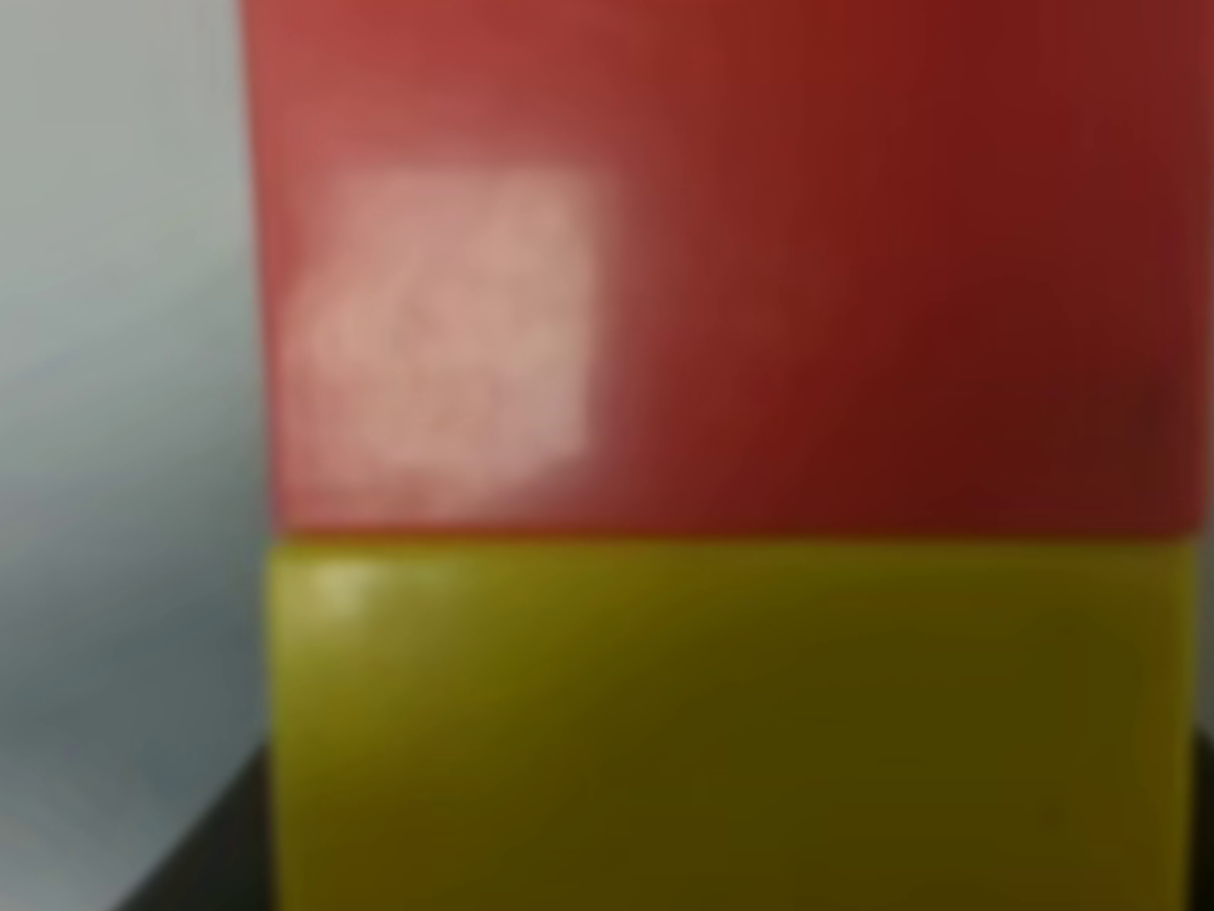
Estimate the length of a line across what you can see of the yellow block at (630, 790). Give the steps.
Physical size ≈ 4.5 cm
Endpoints: (273, 790), (1190, 790)
Size in pixels = 1190 - 273 = 917 px
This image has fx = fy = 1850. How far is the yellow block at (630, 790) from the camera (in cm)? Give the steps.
Distance = focal length · physical size / size in pixels = 1850 · 4.5 / 917 = 9.1 cm
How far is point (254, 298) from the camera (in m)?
0.121
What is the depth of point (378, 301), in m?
0.090
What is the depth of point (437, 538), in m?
0.092
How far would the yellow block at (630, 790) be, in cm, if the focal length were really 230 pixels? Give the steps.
Distance = focal length · physical size / size in pixels = 230 · 4.5 / 917 = 1.1 cm
